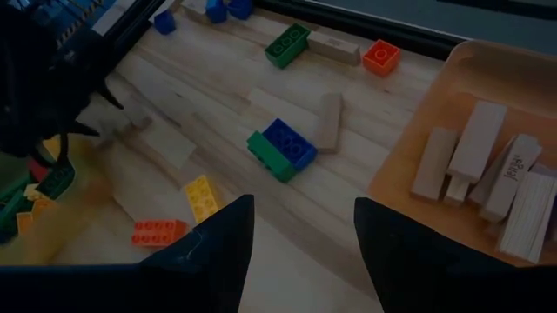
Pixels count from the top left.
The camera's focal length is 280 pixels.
If you pan a magnifier upward starting at the photo's bottom edge, which of the green brick at (287, 47) or the tan wooden block at (479, 137) does it pass over first?
Answer: the tan wooden block
For a vector drawn from the green brick at (287, 47) to the orange brick at (381, 56) in image coordinates, does its horizontal component point right or left?
Answer: right
If a tool sweeps the green brick at (287, 47) leftward in the camera image, does the green brick at (287, 47) get closer to the orange brick at (381, 56)?
Answer: no
Which of the green brick at (287, 47) or the tan wooden block at (479, 137) could the wrist camera touch with a longer straight move?
Answer: the green brick
Which vertical line of a 3x3 composition grid lies farther from the tan wooden block at (479, 137): left or right?
Answer: left
After mirroring the image top-to-bottom, which would appear higher, the green brick at (287, 47) or the tan wooden block at (479, 137)?
Answer: the tan wooden block
